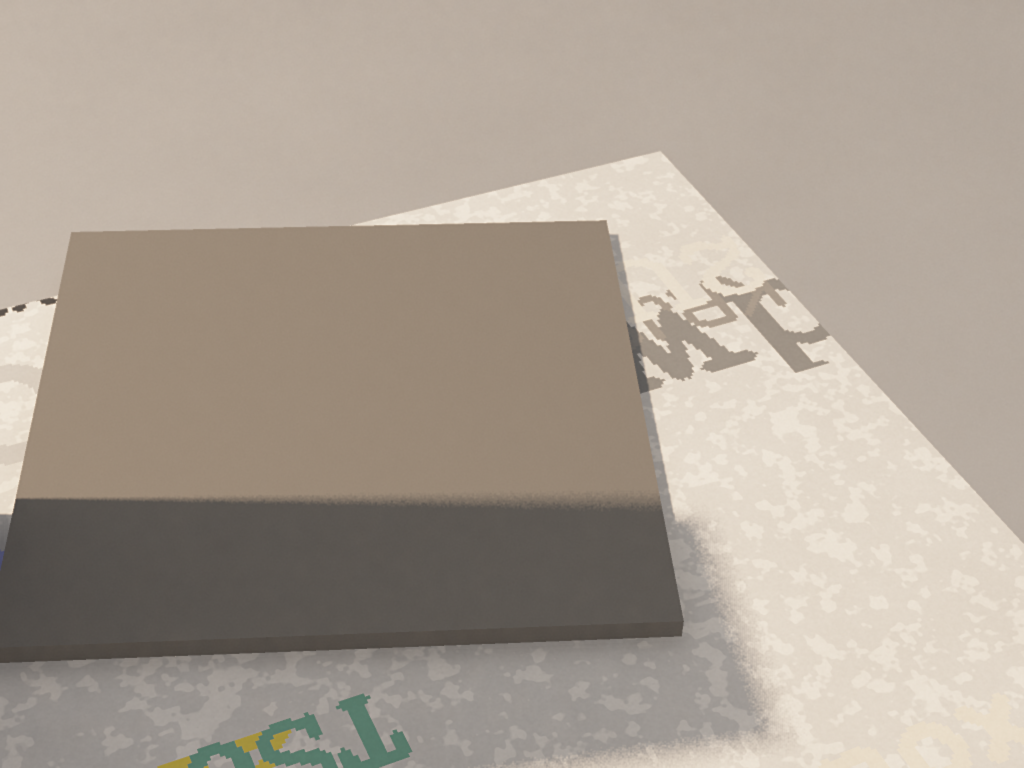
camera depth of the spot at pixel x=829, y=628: 27 cm
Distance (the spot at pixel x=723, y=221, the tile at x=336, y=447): 11 cm
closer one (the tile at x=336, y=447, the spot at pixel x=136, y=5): the tile at x=336, y=447
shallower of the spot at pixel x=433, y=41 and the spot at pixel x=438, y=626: the spot at pixel x=438, y=626
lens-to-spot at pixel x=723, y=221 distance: 36 cm
